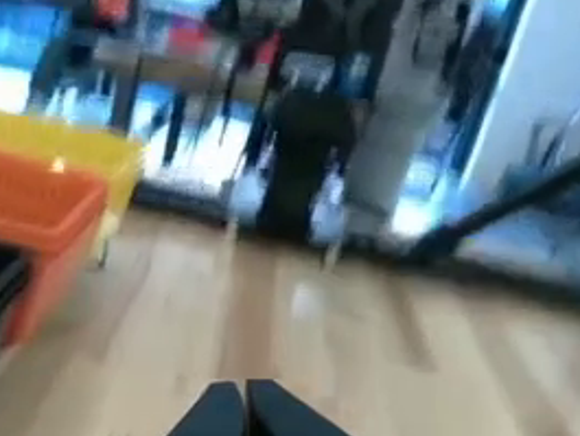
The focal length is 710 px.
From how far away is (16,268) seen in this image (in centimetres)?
29.0

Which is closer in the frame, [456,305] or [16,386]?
[16,386]

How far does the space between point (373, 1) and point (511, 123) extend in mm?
4002

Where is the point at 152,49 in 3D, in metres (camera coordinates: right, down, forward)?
(-0.420, -0.506, 2.152)

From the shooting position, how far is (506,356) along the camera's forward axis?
0.64 metres

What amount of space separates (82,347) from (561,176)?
56.3 cm

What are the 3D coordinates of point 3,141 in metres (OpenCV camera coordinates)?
(-0.220, -0.060, 0.525)

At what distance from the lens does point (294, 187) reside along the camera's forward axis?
0.78m

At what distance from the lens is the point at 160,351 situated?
48.0cm

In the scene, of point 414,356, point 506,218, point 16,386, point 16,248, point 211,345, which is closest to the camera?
point 16,248

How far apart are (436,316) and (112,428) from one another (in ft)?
1.27

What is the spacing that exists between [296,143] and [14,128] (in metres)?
0.32

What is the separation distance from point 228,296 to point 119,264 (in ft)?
0.33

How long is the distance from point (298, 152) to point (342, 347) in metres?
0.27

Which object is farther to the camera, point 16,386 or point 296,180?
point 296,180

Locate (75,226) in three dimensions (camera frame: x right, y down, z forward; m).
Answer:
(-0.110, 0.004, 0.355)

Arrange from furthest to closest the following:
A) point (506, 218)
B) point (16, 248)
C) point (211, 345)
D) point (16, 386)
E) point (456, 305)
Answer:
point (506, 218) → point (456, 305) → point (211, 345) → point (16, 386) → point (16, 248)

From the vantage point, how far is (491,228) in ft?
2.69

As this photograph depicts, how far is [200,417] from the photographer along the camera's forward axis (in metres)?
0.09

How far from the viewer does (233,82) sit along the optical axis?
2077 millimetres

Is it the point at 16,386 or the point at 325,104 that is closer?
the point at 16,386

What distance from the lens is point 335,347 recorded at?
0.56 metres

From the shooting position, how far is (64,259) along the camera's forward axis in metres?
0.37
